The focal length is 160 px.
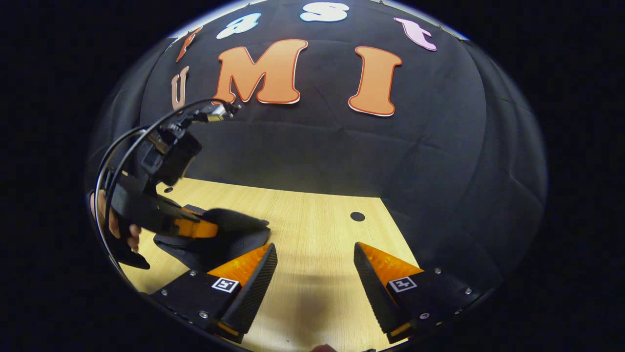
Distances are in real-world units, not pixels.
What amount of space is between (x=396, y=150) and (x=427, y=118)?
20.9cm

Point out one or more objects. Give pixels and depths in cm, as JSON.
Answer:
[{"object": "black cloth wall", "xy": [342, 146], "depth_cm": 55.0}]

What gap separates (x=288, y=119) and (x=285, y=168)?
0.726 ft

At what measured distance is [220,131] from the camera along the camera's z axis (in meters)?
0.530

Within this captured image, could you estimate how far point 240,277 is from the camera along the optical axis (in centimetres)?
8.1

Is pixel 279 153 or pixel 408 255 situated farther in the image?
pixel 279 153

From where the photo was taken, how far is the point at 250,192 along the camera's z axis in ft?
2.029

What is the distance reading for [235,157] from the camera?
593 mm

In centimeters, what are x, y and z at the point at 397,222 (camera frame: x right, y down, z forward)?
(41.7, 24.1, 67.8)

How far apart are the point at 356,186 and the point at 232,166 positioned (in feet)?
1.780

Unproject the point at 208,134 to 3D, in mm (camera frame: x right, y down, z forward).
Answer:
(-454, -224, 538)

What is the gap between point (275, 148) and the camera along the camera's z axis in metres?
0.565

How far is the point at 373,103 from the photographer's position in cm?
45.0

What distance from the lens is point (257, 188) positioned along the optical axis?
0.652 meters

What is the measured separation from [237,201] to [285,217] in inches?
8.45

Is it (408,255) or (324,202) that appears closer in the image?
(408,255)

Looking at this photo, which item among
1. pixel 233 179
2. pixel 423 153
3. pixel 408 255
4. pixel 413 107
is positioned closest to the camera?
pixel 408 255

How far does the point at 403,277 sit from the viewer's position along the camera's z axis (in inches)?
2.90
